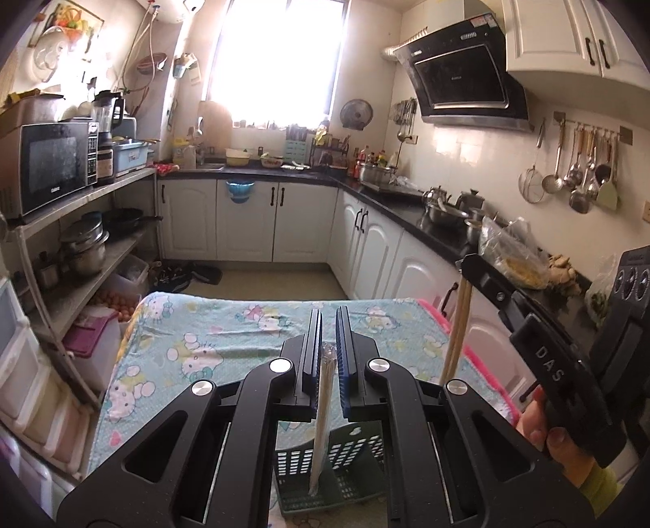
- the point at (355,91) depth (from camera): 187 centimetres
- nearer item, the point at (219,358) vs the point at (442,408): the point at (442,408)
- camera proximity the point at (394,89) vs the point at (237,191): the point at (237,191)
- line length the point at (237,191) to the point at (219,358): 123 centimetres
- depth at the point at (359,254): 139 centimetres
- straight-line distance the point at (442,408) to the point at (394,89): 253 centimetres
